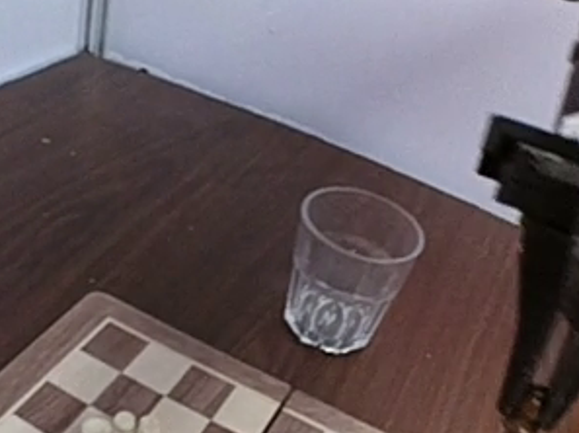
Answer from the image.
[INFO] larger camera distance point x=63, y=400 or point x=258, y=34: Point x=258, y=34
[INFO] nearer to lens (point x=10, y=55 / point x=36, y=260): Point x=36, y=260
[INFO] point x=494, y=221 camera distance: 26.6 in
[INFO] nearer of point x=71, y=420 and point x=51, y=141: Point x=71, y=420
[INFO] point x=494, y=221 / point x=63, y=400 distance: 19.4 in
